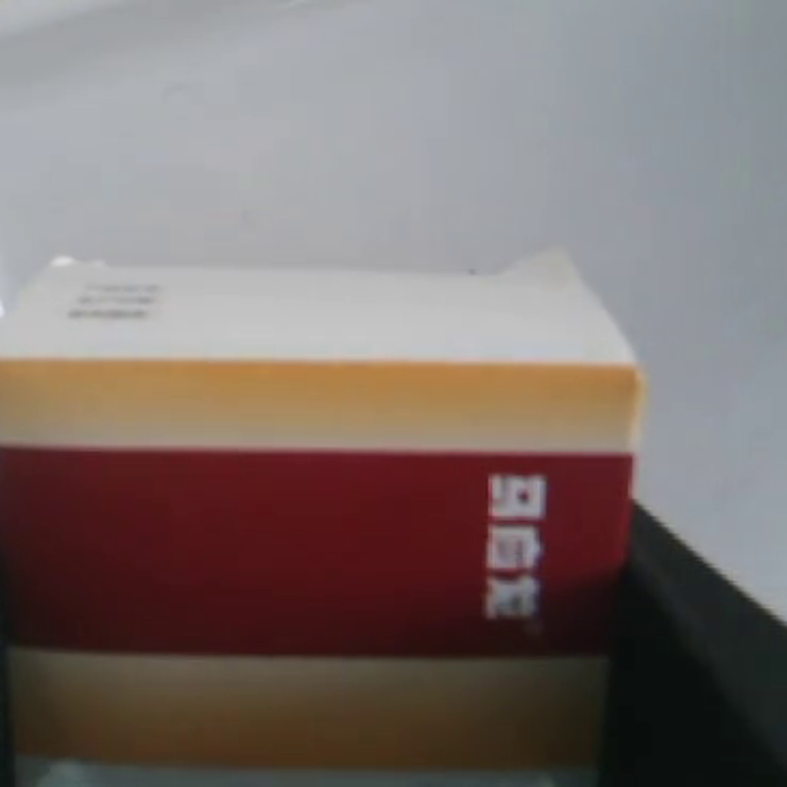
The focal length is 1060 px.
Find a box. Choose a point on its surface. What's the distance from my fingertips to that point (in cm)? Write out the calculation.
Where the fingertips would meet: at (318, 544), depth ≈ 12.0 cm
Box: at (315, 508), depth ≈ 9.1 cm
Ahead = object depth - fingertip depth = 9.1 - 12.0 = -2.9 cm
Right of the fingertips ≈ -0.1 cm
Down from the fingertips ≈ -1.1 cm
Distance = sqrt(ahead^2 + right^2 + down^2) = sqrt((-2.9)^2 + (-0.1)^2 + (-1.1)^2) = 3.1 cm
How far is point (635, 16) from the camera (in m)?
0.224
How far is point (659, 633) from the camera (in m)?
0.087
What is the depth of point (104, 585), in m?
0.093
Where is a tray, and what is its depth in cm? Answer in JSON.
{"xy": [674, 39], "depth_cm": 22.5}
